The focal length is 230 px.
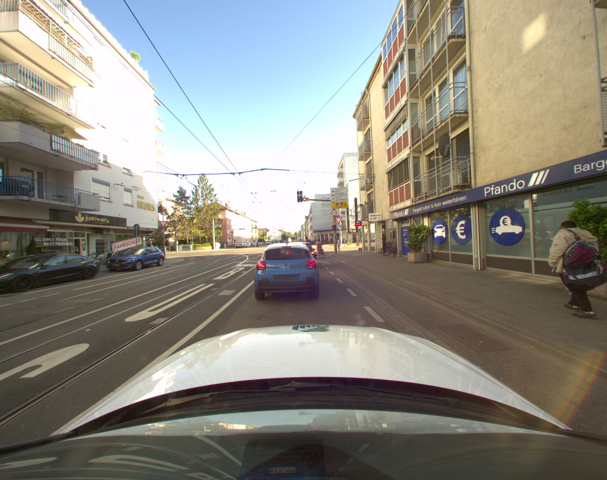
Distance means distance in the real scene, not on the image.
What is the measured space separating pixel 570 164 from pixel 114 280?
1646 cm

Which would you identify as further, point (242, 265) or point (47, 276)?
point (242, 265)

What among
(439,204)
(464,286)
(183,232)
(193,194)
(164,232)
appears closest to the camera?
(464,286)

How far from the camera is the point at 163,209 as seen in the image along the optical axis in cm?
5927

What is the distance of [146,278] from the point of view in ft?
34.8

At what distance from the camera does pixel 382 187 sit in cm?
1725

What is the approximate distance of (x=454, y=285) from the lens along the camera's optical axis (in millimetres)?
6220

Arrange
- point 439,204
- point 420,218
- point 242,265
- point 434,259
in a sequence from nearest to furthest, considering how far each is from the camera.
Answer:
point 439,204 < point 434,259 < point 420,218 < point 242,265

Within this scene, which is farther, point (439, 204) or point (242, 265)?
point (242, 265)

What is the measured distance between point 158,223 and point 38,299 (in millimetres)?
18458

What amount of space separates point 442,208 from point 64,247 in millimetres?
24406

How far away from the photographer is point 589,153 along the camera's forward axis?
16.6 ft

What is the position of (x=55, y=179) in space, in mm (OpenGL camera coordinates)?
(-16825, 3870, -15128)

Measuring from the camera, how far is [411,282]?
23.0 ft

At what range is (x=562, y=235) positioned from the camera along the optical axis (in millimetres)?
3829

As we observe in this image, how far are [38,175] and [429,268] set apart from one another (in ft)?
75.5

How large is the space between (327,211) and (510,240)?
67.8 m

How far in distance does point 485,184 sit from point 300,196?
1738cm

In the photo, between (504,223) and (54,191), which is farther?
(54,191)

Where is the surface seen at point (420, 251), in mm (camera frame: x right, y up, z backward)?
(5689, -652, -11410)

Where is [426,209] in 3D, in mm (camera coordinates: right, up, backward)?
(5569, 1337, -10636)

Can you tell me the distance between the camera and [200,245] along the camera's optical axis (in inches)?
2302

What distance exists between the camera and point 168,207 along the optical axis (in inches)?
2597
